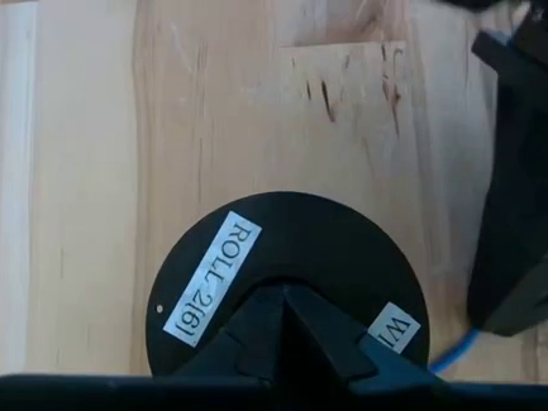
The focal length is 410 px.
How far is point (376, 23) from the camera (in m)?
0.138
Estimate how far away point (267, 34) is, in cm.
14.0
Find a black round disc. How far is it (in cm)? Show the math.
Pixel: (322, 247)
Endpoints: (154, 286), (414, 275)
Size in the image = sqrt((414 - 154)^2 + (286 - 275)^2) = 260 px
Actual size: about 7.2 cm
Distance from the camera = focal length * actual size / size in the image = 410 * 7.2 / 260 = 11.4 cm
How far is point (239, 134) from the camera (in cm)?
13.6
